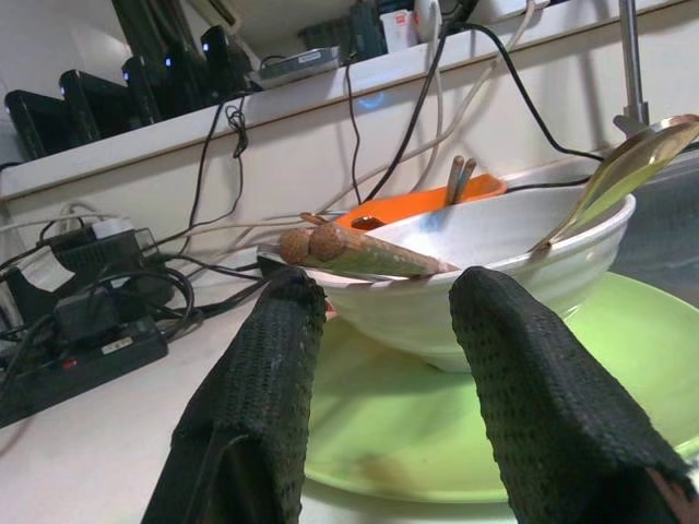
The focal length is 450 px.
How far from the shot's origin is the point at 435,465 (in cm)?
16.2

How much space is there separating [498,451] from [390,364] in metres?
0.167

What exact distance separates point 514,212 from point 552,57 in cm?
45.1

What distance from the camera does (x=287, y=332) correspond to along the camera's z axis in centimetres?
7.3

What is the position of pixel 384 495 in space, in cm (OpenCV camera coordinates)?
(1.1, 8.1, 15.4)

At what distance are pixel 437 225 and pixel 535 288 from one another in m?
0.156

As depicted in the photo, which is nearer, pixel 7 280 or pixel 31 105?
pixel 7 280

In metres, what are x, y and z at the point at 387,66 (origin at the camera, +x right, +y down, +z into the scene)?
(0.046, -0.268, 0.592)

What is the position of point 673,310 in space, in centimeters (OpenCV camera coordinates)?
(15.3, 2.2, 21.0)

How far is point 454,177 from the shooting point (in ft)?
0.998

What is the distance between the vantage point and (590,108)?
635mm

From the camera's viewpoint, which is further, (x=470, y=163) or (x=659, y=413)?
(x=470, y=163)

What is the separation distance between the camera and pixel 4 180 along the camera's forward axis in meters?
0.647

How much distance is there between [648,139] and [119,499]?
27.4 cm

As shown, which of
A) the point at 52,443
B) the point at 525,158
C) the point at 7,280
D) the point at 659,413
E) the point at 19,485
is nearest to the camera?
the point at 659,413

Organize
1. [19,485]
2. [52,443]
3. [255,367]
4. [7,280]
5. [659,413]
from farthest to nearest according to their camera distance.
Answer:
[7,280], [52,443], [19,485], [659,413], [255,367]

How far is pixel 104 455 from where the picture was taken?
0.263m

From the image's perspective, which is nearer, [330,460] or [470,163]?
[330,460]

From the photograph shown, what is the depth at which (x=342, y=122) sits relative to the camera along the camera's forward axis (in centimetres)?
62.6

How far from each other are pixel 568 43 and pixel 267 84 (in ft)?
1.382

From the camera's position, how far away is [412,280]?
16.5cm

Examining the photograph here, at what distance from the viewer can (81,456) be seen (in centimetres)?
26.9

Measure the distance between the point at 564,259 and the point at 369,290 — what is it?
0.240 feet
